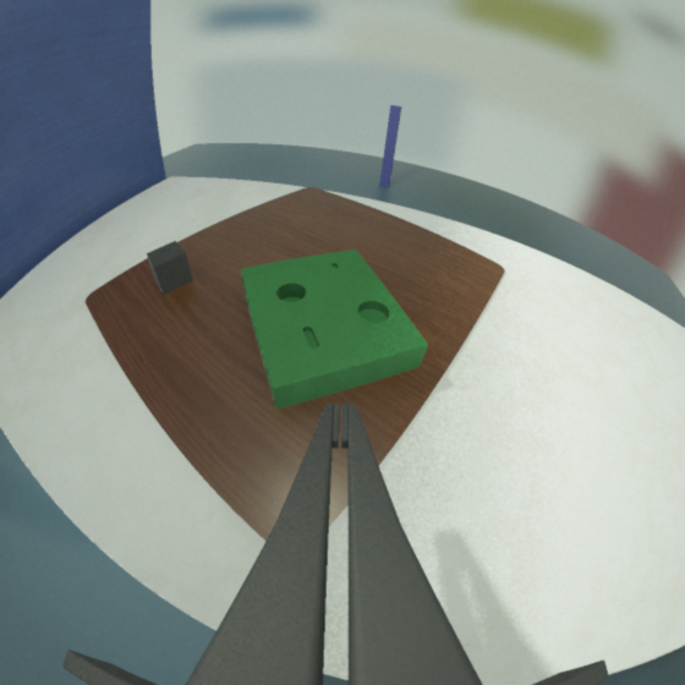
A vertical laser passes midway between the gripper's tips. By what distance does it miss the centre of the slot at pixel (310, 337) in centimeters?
7.9 cm
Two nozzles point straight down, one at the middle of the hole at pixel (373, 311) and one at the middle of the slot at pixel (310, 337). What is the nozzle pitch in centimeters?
5.3 cm
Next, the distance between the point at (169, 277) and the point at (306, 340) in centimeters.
16.3 cm
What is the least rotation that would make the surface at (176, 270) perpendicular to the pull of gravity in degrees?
90 degrees
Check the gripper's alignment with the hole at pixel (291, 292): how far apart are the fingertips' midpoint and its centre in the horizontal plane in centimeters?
12.9 cm
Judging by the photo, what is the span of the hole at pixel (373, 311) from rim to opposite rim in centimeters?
2.4 cm
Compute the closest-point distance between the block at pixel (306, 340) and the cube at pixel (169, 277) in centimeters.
6.2 cm
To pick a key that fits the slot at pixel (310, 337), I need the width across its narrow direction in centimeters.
0.7 cm
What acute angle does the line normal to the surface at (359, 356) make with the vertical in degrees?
1 degree
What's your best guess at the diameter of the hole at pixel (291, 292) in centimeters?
2.3 cm
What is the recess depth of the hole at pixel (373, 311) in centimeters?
0.8 cm
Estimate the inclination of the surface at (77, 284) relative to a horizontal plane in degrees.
0 degrees
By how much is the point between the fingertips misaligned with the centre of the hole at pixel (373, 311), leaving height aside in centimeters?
11.0 cm
